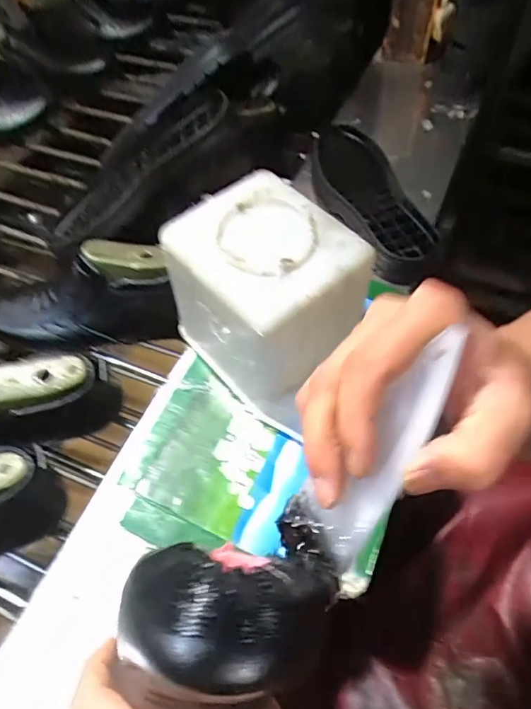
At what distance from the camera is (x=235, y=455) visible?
1.549 ft

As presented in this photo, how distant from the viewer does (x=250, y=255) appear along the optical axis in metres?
0.388

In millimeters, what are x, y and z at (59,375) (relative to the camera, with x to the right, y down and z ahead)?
(-197, 20, 457)

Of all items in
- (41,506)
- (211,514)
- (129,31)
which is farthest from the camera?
(129,31)

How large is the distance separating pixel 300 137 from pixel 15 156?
0.548 metres

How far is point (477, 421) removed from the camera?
201 mm

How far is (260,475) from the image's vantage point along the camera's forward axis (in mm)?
464

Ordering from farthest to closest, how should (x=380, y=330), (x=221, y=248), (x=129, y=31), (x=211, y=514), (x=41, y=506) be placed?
(x=129, y=31)
(x=41, y=506)
(x=211, y=514)
(x=221, y=248)
(x=380, y=330)

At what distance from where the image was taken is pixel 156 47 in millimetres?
1302

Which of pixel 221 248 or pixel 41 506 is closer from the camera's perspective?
pixel 221 248

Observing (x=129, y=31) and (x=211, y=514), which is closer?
(x=211, y=514)

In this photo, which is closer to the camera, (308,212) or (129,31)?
(308,212)

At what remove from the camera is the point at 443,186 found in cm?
109.6

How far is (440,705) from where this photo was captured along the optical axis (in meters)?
0.438

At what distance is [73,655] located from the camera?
15.58 inches

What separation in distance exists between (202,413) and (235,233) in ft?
0.636

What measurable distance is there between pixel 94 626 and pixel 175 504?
117mm

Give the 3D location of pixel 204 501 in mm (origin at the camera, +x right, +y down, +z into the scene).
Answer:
(-57, 138, 449)

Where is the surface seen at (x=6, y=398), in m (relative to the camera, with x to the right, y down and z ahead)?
(-0.240, 0.040, 0.442)

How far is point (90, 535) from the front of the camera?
1.443 feet

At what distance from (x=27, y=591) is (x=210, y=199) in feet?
2.225

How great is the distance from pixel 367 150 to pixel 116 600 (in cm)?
67.5

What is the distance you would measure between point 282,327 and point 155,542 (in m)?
0.230
